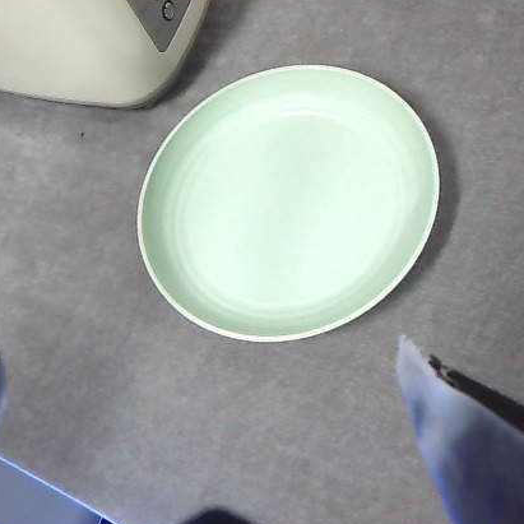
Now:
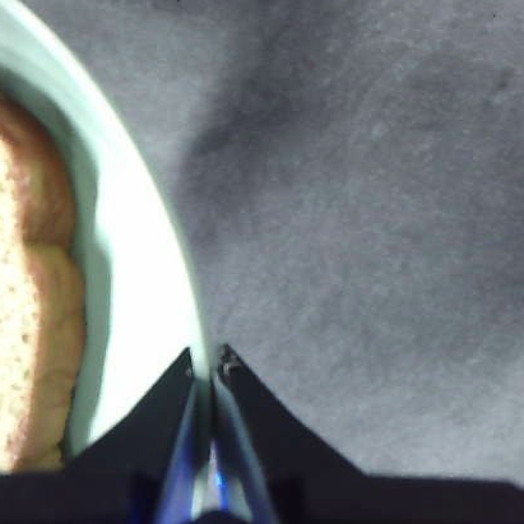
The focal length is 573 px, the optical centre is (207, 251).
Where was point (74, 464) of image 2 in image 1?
on the gripper
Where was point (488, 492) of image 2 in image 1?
on the gripper
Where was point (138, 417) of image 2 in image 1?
on the gripper
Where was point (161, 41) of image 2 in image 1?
[69, 162]
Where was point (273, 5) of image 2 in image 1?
[148, 136]
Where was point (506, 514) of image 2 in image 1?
on the gripper
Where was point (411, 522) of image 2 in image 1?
on the gripper
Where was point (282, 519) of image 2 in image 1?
on the gripper
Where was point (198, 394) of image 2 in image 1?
on the gripper
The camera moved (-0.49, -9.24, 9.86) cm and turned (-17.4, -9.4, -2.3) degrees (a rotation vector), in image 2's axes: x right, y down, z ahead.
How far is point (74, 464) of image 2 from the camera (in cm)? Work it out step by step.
Same point in image 1: it moves with the camera, so can't triangulate
Estimated depth ≈ 8.3 cm
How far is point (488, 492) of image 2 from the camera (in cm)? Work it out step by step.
Same point in image 1: it moves with the camera, so can't triangulate
Estimated depth ≈ 5.8 cm
